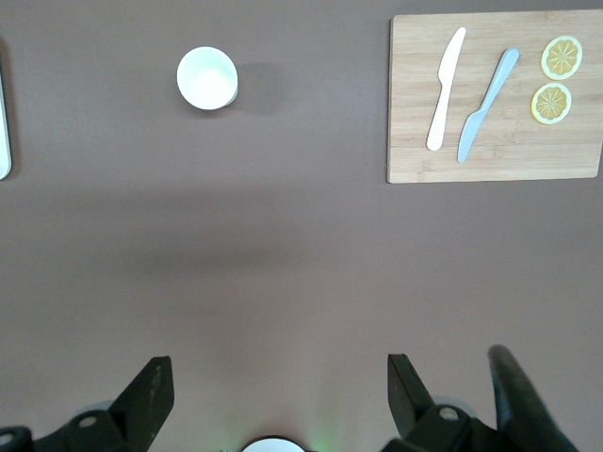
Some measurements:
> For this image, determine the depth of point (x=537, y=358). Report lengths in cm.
Point (x=537, y=358) sits about 65 centimetres away.
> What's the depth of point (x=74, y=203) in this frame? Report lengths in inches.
Maybe 23 inches.
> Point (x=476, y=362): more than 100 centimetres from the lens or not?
nope
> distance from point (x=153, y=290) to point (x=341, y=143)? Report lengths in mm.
Close to 396 millimetres.
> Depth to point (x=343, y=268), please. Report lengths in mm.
Point (x=343, y=268) sits about 610 millimetres away.
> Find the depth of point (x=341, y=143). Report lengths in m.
About 0.56 metres from the camera.
